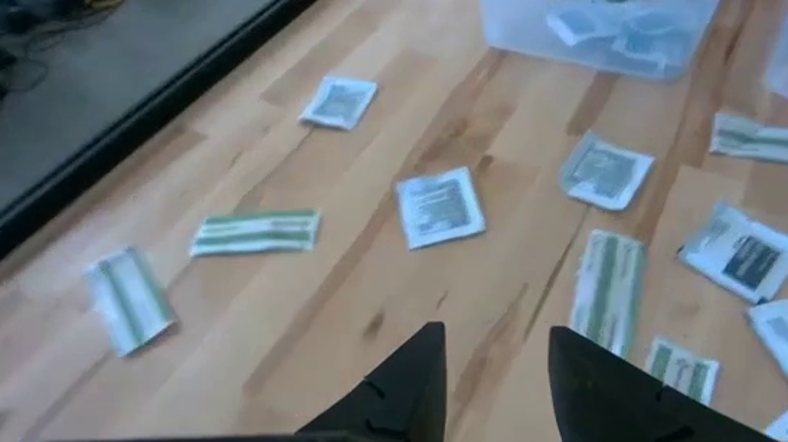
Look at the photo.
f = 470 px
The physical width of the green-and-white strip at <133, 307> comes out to 3.8 cm.
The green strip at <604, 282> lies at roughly 27.7 cm from the camera.
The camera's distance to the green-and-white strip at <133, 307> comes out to 29.9 cm.
